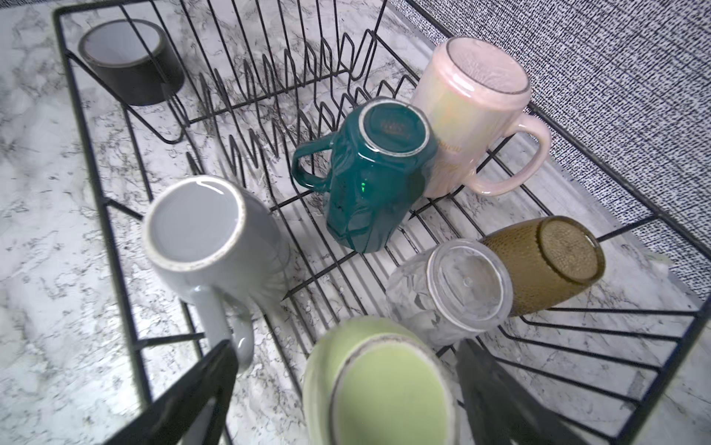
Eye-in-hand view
Along the viewing direction, how far away is point (385, 162)?
A: 10.1 centimetres
B: 14.8 centimetres
B
distance camera point (123, 196)
A: 27.2 centimetres
B: 17.6 centimetres
C: 41.9 centimetres
D: 64.7 centimetres
A
Estimate the camera's range to point (408, 40).
A: 48.5 centimetres
B: 88.5 centimetres
A
Is it the case that point (266, 349) is closer to the camera than point (580, 135)?
A: Yes
B: No
A
camera to point (573, 27) distance pls
A: 31.2 centimetres
B: 66.3 centimetres
C: 14.6 centimetres
D: 6.9 centimetres
A
How far does the camera sit from point (556, 396)?
A: 22.9 centimetres
B: 36.8 centimetres
A
